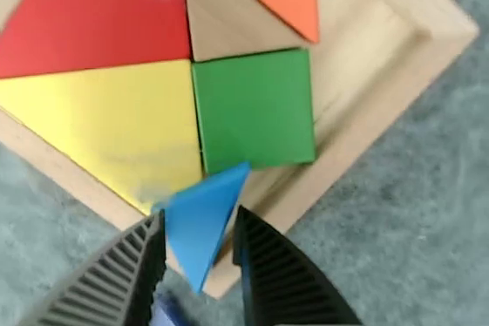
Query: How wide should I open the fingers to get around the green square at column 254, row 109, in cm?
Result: About 3.6 centimetres.
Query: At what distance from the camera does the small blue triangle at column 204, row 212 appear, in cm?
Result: About 12.1 centimetres.
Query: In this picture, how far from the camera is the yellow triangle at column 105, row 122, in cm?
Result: About 12.6 centimetres.
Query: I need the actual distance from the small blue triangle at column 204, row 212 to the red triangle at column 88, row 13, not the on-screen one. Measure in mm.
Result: About 69 millimetres.
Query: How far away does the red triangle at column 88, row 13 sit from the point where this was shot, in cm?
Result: About 11.7 centimetres.
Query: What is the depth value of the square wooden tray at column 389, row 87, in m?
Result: About 0.126 metres.
